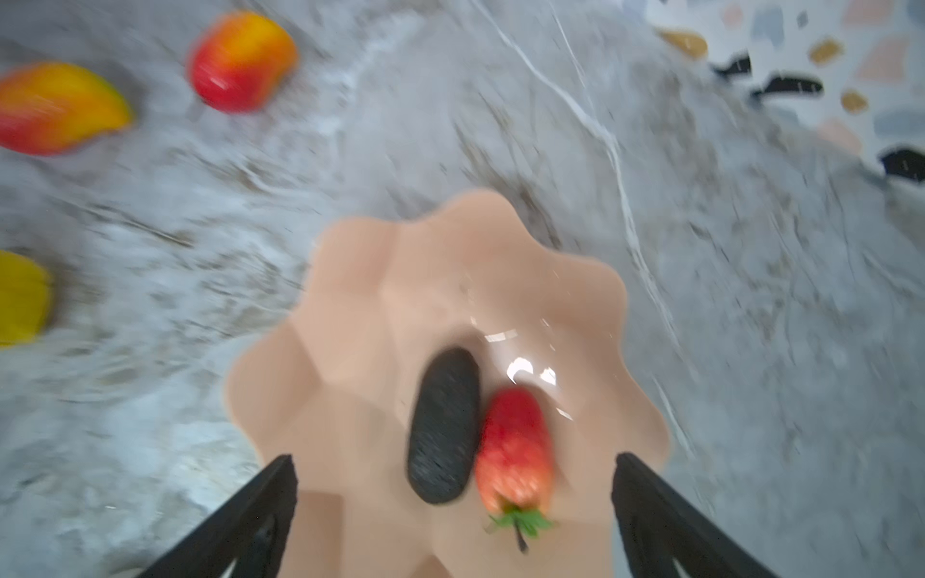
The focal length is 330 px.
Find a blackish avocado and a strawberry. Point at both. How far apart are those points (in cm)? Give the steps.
Blackish avocado: pixel (444, 420), depth ≈ 19.9 cm
Strawberry: pixel (515, 468), depth ≈ 19.2 cm
Offset in the image plane ≈ 4.9 cm
Depth offset = 19.9 - 19.2 = 0.7 cm
Distance = √(offset in the image plane² + depth offset²) = √(4.9² + 0.7²) = 4.9 cm
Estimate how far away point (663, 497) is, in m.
0.074
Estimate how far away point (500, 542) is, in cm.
21.1
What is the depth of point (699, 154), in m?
0.311
